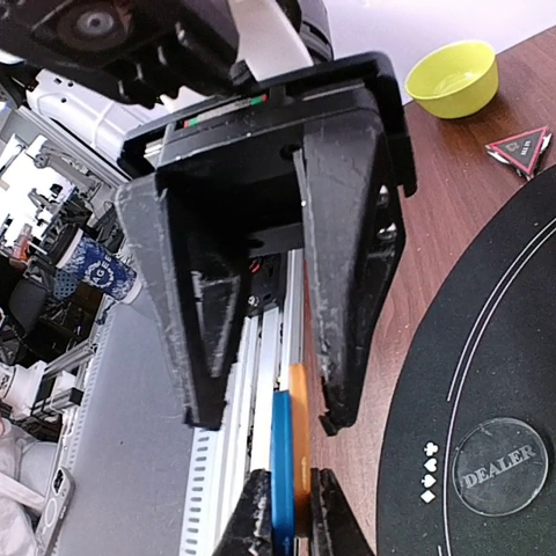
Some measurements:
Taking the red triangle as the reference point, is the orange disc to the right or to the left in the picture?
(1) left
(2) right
(1) left
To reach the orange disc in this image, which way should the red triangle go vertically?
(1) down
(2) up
(1) down
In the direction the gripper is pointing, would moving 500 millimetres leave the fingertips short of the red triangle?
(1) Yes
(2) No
(2) No
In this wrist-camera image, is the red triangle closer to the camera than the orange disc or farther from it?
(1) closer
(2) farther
(2) farther
